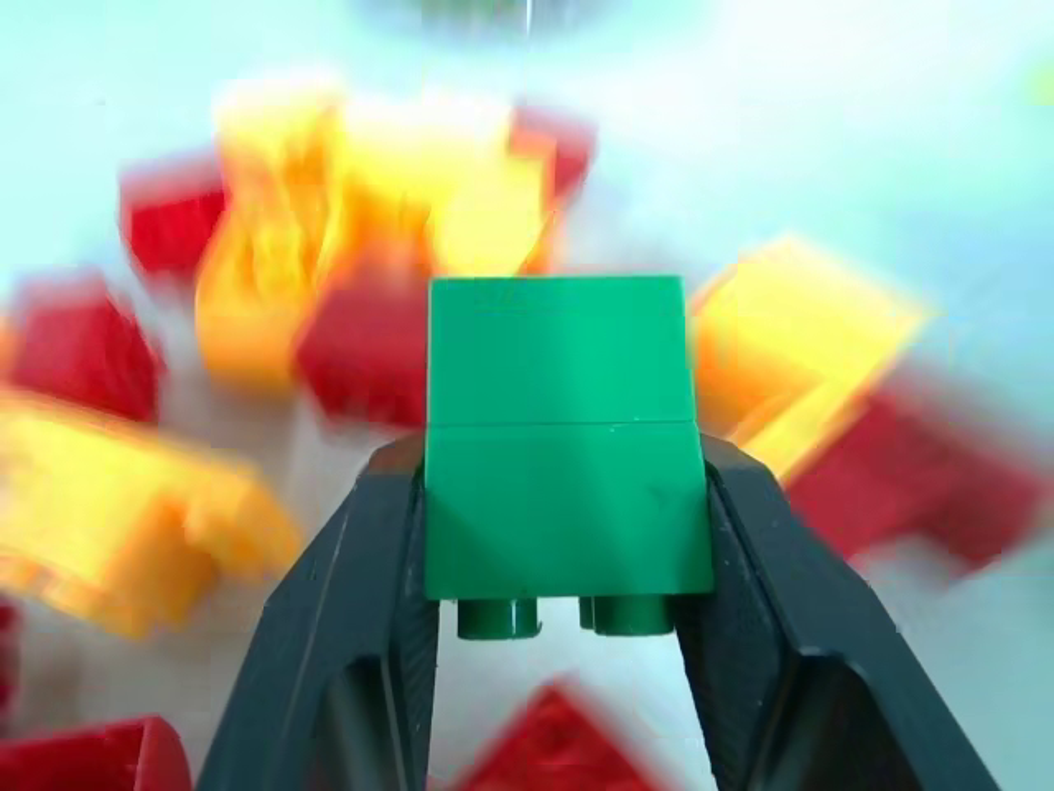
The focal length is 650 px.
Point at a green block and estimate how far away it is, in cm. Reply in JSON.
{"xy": [560, 434], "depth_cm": 7.8}
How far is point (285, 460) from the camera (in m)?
0.16
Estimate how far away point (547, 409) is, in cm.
7.9
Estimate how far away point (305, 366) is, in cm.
14.6
